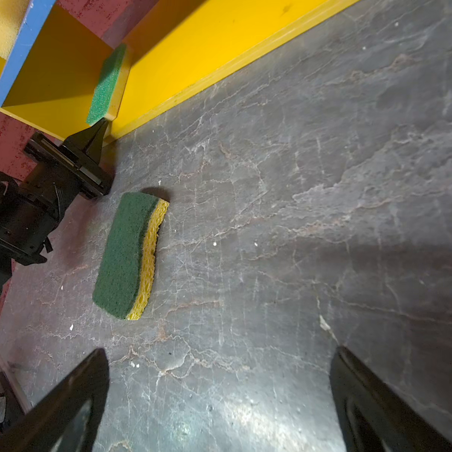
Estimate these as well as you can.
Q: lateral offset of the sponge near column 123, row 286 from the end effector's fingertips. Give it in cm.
left: 8.5 centimeters
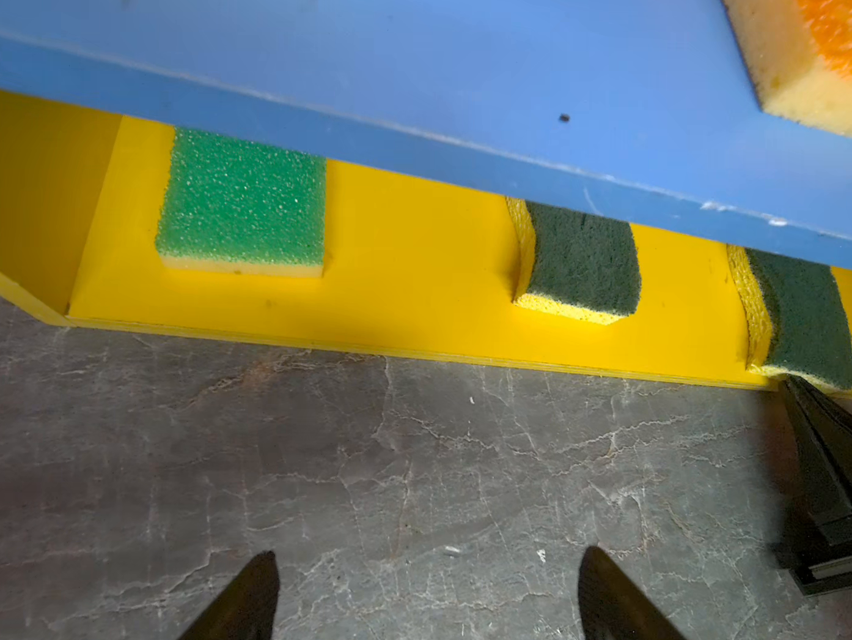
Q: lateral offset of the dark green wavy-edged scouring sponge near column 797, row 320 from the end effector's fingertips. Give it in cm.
right: 23.5 centimeters
